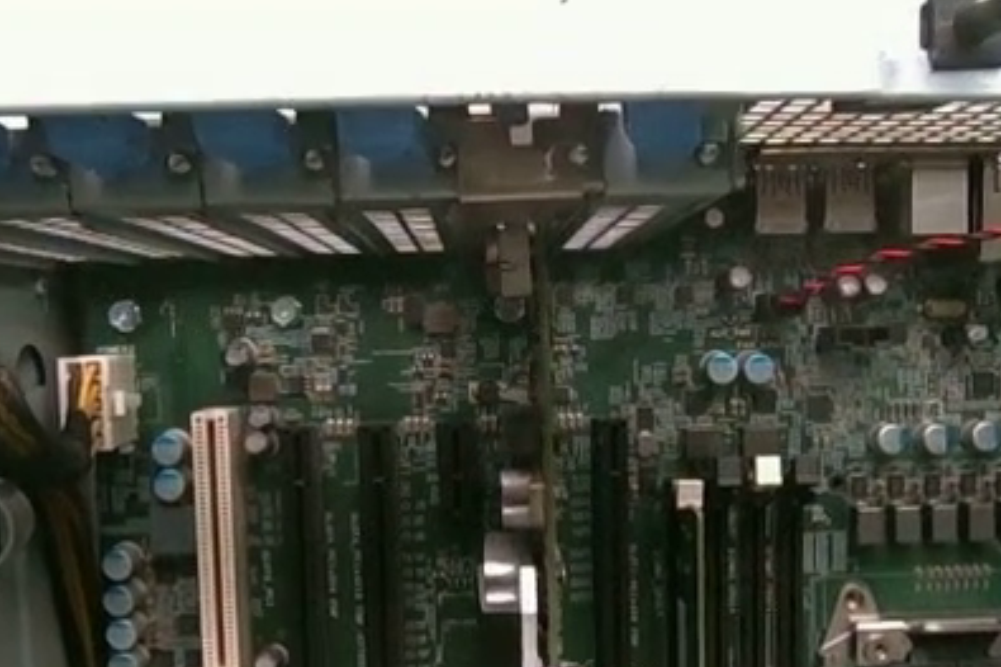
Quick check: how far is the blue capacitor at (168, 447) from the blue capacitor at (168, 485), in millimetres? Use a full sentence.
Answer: Measured in 3D, the distance from the blue capacitor at (168, 447) to the blue capacitor at (168, 485) is 10 mm.
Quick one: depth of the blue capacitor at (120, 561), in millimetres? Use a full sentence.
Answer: In camera coordinates, the blue capacitor at (120, 561) has a depth of 257 mm.
